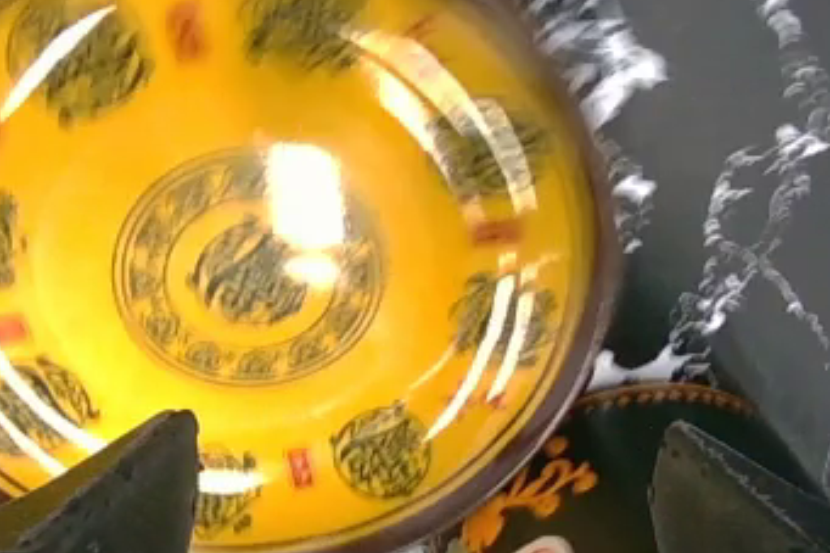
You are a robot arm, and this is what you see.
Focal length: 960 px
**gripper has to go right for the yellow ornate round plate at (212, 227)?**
No

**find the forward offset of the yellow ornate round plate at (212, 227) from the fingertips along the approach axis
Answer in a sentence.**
For the fingertips to be even with the yellow ornate round plate at (212, 227), the arm must advance 5.4 cm.

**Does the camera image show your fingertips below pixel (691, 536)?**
No.

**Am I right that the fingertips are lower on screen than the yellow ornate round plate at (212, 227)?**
Yes.

